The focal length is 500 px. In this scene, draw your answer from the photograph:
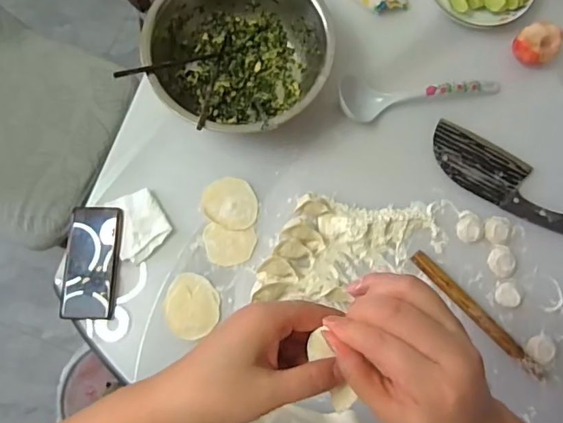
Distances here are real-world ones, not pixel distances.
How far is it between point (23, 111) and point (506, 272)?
3.387 ft

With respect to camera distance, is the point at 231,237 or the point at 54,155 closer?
the point at 231,237

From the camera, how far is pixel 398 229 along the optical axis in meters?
0.74

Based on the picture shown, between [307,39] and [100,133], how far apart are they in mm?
564

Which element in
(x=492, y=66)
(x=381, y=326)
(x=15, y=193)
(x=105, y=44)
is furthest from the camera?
(x=105, y=44)

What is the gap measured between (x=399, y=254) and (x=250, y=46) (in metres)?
0.40

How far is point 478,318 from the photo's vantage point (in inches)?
27.36

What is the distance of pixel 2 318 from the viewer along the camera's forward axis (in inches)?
61.95

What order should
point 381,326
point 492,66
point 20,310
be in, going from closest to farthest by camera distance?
1. point 381,326
2. point 492,66
3. point 20,310

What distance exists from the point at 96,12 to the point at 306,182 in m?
1.46

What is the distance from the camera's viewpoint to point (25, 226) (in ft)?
3.58

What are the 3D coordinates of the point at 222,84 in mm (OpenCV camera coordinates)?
(-93, -198, 782)

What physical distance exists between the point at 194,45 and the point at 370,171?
1.149ft

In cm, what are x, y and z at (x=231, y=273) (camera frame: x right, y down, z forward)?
(-7.4, 9.1, 73.5)

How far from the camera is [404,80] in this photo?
77.4 centimetres

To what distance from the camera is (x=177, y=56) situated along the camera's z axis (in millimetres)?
787

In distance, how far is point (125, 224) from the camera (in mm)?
751

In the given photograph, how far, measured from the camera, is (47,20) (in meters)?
1.74

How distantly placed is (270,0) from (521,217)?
51.3 cm

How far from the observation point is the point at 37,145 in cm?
111.2

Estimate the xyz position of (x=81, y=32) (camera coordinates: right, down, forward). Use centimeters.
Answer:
(-69.9, -62.6, 175.3)

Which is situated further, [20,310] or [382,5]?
[20,310]

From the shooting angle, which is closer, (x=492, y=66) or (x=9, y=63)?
(x=492, y=66)
